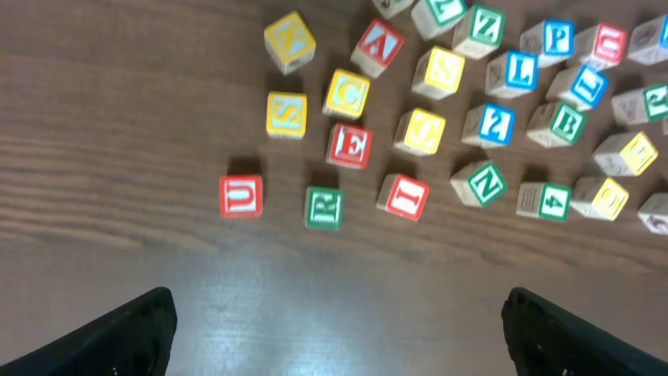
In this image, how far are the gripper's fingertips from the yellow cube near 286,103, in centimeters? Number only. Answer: 19.5
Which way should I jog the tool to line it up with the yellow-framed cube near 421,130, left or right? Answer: right
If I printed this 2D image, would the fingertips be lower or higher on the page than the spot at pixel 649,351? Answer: higher
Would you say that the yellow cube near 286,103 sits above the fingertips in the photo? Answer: yes
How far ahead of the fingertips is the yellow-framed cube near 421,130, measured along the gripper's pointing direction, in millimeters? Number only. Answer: 200
